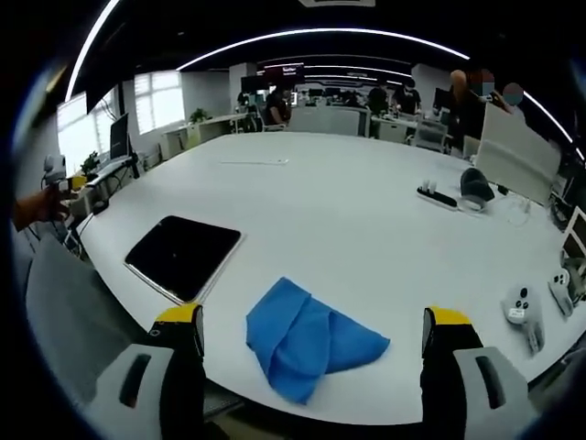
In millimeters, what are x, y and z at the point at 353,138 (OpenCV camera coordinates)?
(301, -486, 1028)

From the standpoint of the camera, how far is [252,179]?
52.9 centimetres

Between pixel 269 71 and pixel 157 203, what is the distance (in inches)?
115.11

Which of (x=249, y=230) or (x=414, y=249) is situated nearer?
(x=414, y=249)

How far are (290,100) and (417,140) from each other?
68.67 inches

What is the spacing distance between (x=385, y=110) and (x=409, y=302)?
337.4cm

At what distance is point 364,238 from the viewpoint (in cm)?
31.1

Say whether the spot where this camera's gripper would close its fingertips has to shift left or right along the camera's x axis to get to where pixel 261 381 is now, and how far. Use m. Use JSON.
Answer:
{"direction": "left", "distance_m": 0.051}

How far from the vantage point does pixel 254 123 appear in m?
3.689

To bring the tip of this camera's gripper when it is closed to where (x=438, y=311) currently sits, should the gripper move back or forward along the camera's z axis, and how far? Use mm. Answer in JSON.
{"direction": "back", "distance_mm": 47}

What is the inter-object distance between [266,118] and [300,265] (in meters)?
2.305

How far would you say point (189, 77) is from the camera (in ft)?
11.485

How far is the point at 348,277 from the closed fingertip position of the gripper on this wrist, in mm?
130

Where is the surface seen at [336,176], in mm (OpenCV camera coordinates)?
(96, -128, 530)

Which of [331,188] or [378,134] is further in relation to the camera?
[378,134]

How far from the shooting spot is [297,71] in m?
2.185

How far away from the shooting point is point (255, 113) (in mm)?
3568

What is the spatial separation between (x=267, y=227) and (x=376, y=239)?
190mm

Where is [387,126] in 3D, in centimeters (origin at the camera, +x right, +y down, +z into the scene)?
(118.9, -133.6, 226.1)

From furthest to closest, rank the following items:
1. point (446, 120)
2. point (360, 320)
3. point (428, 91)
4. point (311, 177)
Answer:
1. point (428, 91)
2. point (446, 120)
3. point (311, 177)
4. point (360, 320)

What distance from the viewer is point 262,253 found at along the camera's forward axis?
0.286 meters

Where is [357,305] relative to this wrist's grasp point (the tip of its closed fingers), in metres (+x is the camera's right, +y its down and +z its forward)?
(0.055, 0.045, 0.082)

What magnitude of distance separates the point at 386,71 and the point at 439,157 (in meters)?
4.803

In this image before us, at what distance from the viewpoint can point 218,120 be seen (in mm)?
3203

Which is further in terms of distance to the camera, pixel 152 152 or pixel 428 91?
pixel 152 152

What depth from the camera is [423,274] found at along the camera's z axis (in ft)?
0.782

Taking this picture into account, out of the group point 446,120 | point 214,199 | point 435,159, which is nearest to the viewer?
point 214,199
